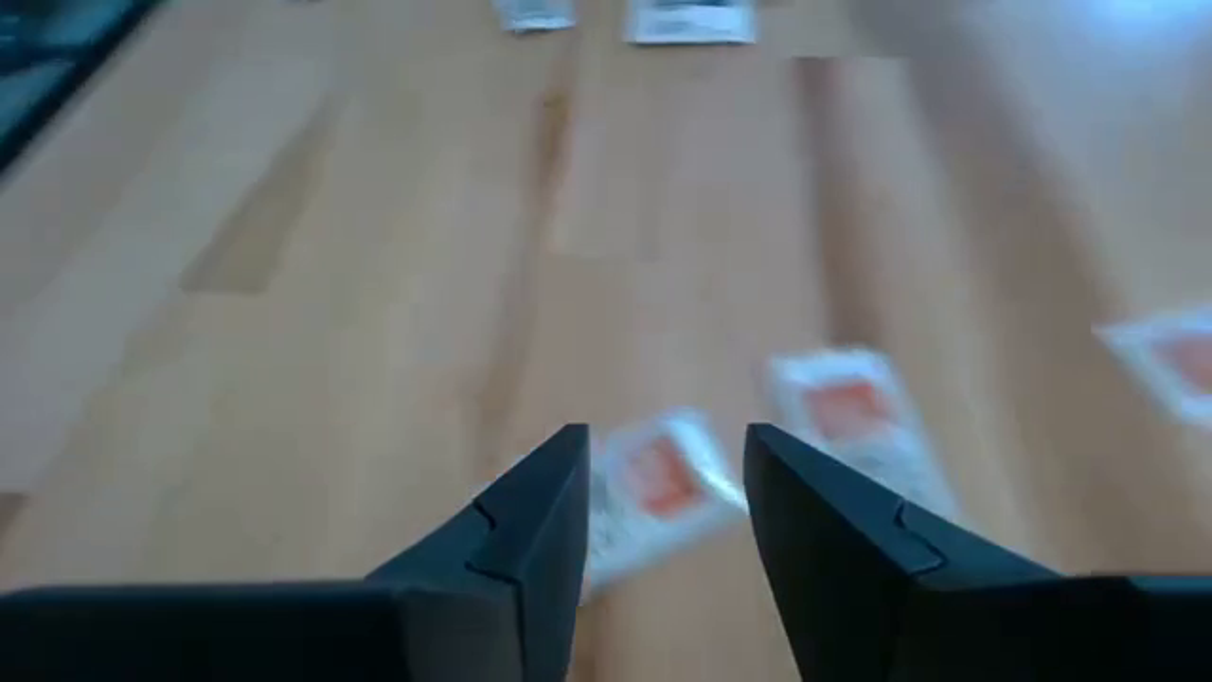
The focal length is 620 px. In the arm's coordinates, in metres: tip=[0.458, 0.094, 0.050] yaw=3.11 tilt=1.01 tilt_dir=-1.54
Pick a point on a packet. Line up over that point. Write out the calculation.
Packet: at (652, 482)
Spot straight below the gripper: (678, 547)
Gap right in the image ≈ -0.007 m
Gap up in the image ≈ 0.017 m
Image right, in the arm's axes = (cos(yaw), sin(yaw)) = (cos(3.11), sin(3.11)) = (-1.000, 0.032)
Image up, in the arm's axes = (-sin(yaw), cos(yaw)) = (-0.032, -1.000)
Move = gap right × image right + gap up × image up = -0.007 × (-1.000, 0.032) + 0.017 × (-0.032, -1.000) = (0.006, -0.017) m
Target = tip + move = (0.458, 0.094) + (0.006, -0.017) = (0.464, 0.077) m
Length of the move = √(0.006² + (-0.017)²) = 0.018 m
Already lined up (within 0.02 m)? 0.018 < 0.02, so yes
